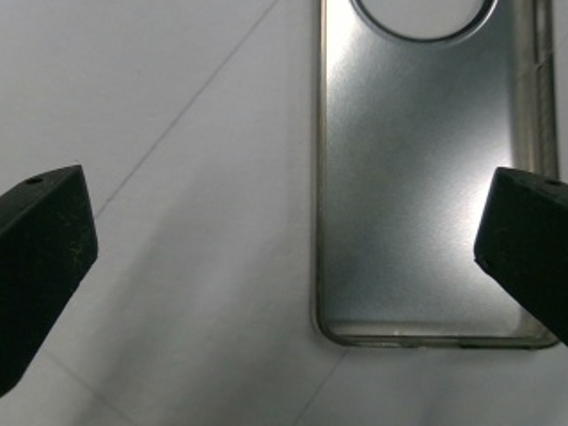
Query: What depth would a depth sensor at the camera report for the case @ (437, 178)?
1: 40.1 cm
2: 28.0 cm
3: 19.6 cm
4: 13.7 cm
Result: 4: 13.7 cm
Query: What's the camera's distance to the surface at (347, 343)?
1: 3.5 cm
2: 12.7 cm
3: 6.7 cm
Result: 2: 12.7 cm
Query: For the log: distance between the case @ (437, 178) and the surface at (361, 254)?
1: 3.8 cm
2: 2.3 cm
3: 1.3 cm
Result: 1: 3.8 cm
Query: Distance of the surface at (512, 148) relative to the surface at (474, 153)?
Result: 1.4 cm.
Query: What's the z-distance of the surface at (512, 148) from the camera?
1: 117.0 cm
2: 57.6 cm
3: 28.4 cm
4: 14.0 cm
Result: 4: 14.0 cm
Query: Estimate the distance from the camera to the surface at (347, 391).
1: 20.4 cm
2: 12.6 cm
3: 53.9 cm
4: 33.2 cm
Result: 2: 12.6 cm
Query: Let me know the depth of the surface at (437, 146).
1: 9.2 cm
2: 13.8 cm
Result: 2: 13.8 cm
